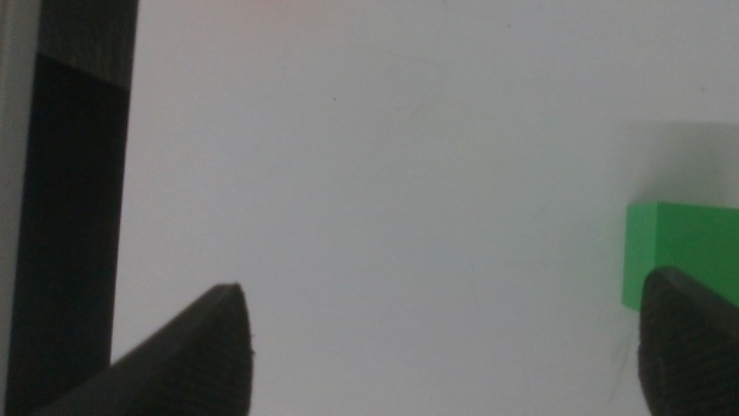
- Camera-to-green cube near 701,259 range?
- 11.0 in
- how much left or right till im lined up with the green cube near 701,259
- 4.5 in right
